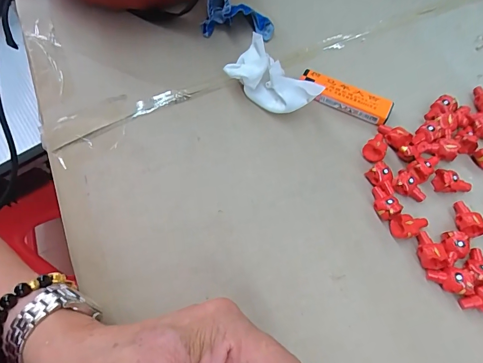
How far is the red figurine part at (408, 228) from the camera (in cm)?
24.5
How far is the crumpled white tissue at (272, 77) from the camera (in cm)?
28.5
